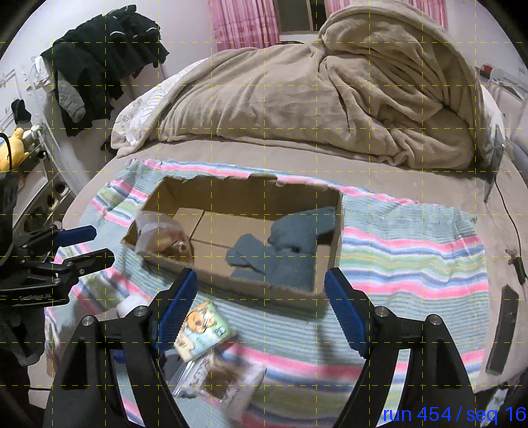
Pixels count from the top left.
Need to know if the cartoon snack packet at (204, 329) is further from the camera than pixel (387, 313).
Yes

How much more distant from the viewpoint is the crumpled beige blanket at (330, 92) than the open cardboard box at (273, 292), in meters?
Approx. 0.194 m

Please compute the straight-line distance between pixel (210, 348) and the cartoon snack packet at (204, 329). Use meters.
Approx. 0.022 m

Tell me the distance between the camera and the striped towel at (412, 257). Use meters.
Approx. 0.214 m

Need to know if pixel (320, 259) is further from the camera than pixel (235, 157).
No

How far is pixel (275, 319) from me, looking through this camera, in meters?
Approx. 0.197 m

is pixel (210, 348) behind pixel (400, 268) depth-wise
No

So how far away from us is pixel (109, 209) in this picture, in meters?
Approx. 0.372 m

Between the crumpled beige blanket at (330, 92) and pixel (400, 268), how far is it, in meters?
Approx. 0.371 m

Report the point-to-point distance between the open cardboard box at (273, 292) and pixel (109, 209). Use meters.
Approx. 0.420 m

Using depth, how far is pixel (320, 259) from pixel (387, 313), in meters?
Approx. 0.166 m

